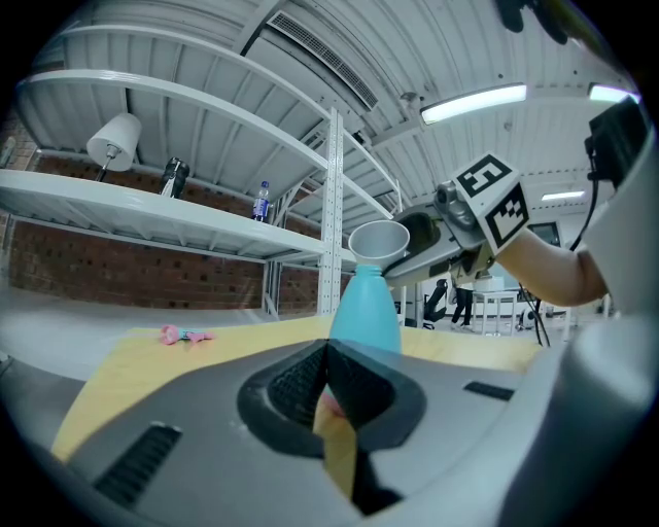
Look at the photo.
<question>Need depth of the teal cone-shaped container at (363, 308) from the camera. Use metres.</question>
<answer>0.131 m.</answer>
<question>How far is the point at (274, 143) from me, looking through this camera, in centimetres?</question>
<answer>Depth: 56.4 cm.</answer>
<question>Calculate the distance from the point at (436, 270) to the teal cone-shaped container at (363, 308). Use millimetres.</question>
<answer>Close to 97 mm.</answer>
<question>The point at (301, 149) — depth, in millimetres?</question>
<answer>That's 574 mm.</answer>
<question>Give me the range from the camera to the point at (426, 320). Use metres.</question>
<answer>Roughly 2.539 m from the viewpoint.</answer>
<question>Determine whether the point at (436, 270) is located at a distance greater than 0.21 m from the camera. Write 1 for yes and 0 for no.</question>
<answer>0</answer>
